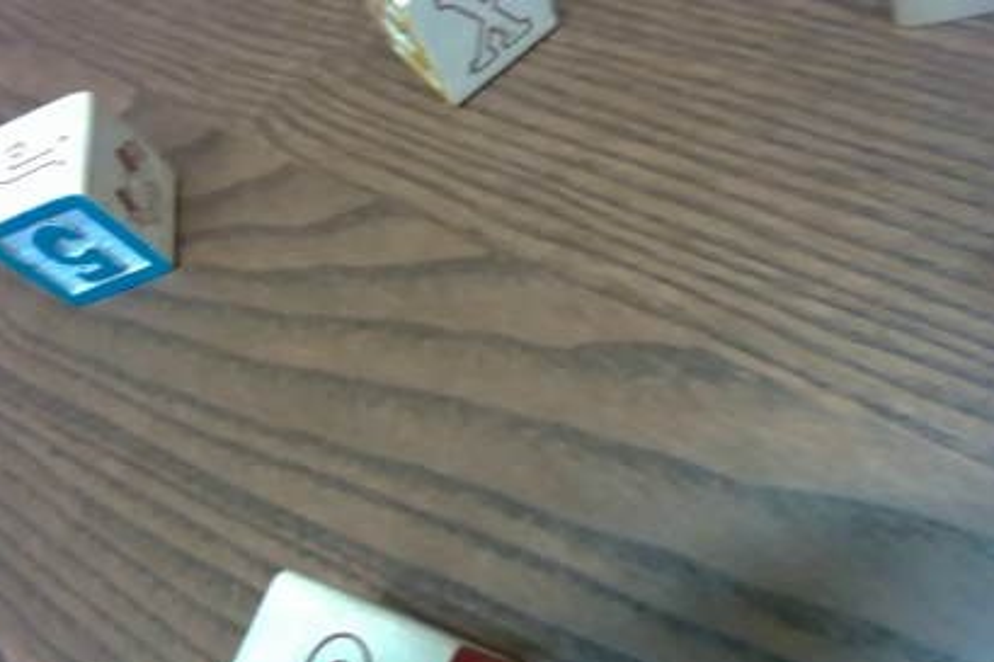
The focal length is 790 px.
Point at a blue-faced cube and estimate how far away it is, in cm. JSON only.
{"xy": [69, 200], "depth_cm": 16.1}
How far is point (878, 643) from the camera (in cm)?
11.2
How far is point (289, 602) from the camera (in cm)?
10.9
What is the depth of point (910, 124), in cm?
14.2
